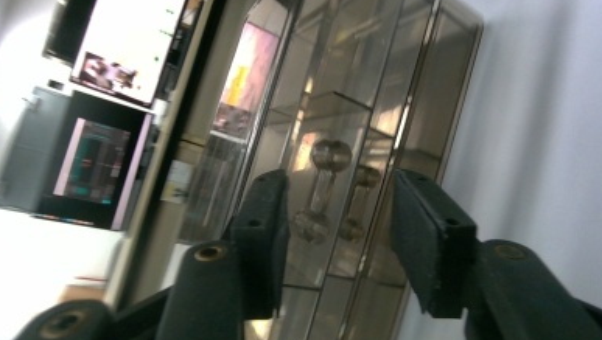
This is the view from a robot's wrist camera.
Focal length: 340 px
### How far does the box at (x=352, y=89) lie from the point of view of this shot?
The depth is 157 mm.

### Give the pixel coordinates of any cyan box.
I can't find the cyan box in this picture.

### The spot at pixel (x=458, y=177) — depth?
Its depth is about 171 mm.

